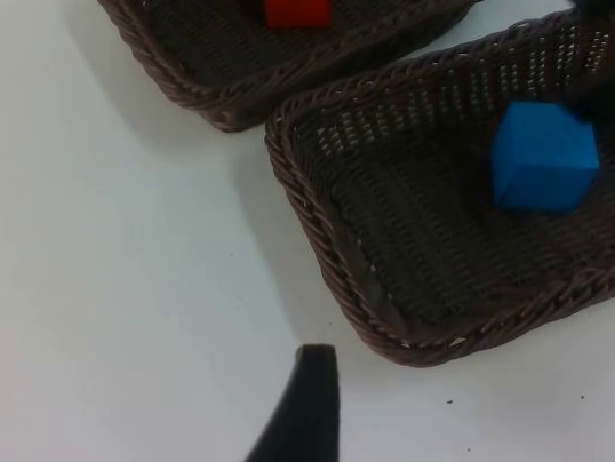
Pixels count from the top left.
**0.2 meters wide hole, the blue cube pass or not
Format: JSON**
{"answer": true}

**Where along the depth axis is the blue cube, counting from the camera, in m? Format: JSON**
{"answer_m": 0.421}

